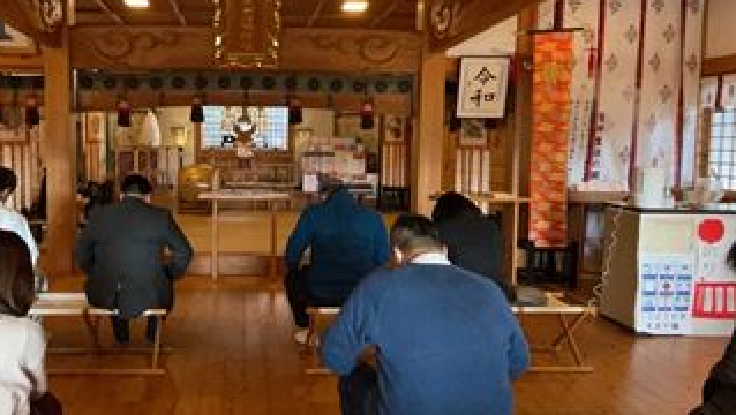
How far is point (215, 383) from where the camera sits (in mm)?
3832

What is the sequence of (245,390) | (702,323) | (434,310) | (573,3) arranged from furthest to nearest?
(573,3), (702,323), (245,390), (434,310)

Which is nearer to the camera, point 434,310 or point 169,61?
point 434,310

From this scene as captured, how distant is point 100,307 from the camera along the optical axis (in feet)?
12.6

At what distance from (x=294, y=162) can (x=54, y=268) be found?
30.9 feet

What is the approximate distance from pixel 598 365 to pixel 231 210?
27.5 ft

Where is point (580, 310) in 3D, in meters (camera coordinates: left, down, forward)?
(-1.26, 0.62, 4.46)

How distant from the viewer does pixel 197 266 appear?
21.7ft

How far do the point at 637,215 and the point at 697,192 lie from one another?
2.92 feet

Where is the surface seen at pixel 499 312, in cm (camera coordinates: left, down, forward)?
(-38, 32, 216)

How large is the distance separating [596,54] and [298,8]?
3538 millimetres

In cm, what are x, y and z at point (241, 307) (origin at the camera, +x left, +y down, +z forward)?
(106, 83, 550)

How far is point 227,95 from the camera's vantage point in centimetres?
688

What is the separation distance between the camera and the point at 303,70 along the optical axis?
255 inches

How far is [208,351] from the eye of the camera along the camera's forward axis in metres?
4.37

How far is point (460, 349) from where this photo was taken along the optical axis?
211cm

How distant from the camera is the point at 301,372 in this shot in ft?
13.5

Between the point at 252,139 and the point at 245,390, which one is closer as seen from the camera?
the point at 245,390

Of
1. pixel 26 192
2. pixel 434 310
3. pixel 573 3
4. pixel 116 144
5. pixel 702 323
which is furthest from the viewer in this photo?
pixel 116 144

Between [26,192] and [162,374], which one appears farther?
[26,192]

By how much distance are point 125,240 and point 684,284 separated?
4067 mm

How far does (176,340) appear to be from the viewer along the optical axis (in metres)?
4.56

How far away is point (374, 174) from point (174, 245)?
10606mm
